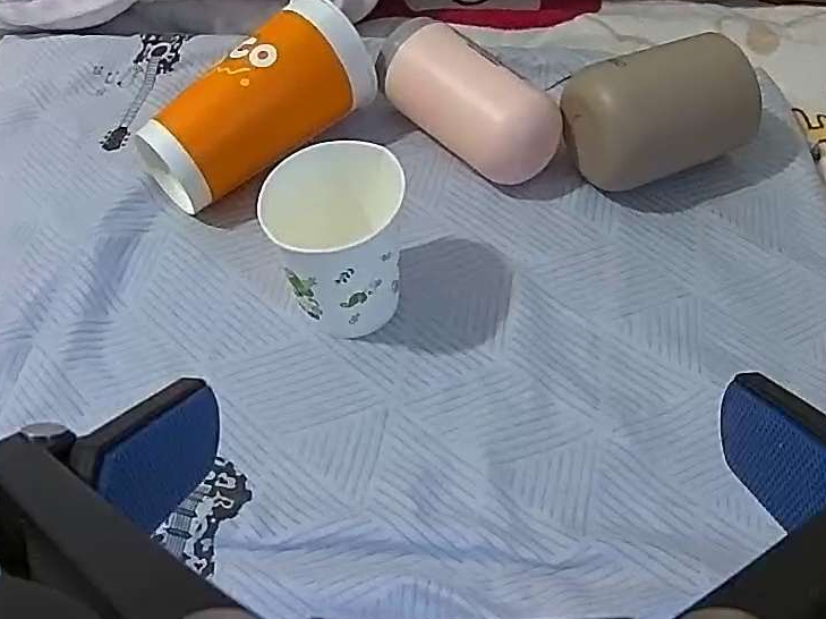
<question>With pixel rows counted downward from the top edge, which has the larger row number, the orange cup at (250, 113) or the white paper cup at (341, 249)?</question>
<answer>The white paper cup.</answer>
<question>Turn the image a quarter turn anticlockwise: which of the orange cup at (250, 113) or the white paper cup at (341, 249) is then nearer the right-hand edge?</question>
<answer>The white paper cup.</answer>
